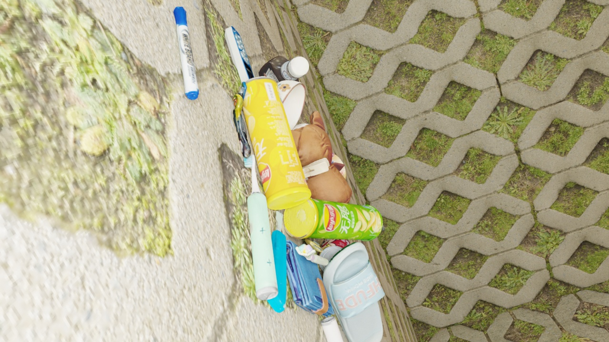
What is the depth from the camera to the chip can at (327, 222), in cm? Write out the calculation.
Edge pixels: (283, 217), (383, 221)
True span parallel to the image plane: about 18.0 cm
Span in the image = sqrt((383 - 283)^2 + (221 - 217)^2) = 100 px
Focal length: about 440 px
Depth = focal length * true span / span in the image = 440 * 18.0 / 100 = 79.2 cm
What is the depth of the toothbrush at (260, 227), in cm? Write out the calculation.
Edge pixels: (252, 155), (267, 300)
True span parallel to the image plane: about 19.1 cm
Span in the image = sqrt((267 - 252)^2 + (300 - 155)^2) = 146 px
Depth = focal length * true span / span in the image = 440 * 19.1 / 146 = 57.6 cm
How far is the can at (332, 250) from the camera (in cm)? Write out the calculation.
Edge pixels: (321, 268), (349, 240)
True span parallel to the image plane: about 8.3 cm
Span in the image = sqrt((349 - 321)^2 + (268 - 240)^2) = 40 px
Depth = focal length * true span / span in the image = 440 * 8.3 / 40 = 91.3 cm
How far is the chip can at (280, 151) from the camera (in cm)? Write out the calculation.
Edge pixels: (252, 78), (292, 207)
True span parallel to the image plane: about 21.9 cm
Span in the image = sqrt((292 - 252)^2 + (207 - 78)^2) = 135 px
Depth = focal length * true span / span in the image = 440 * 21.9 / 135 = 71.4 cm
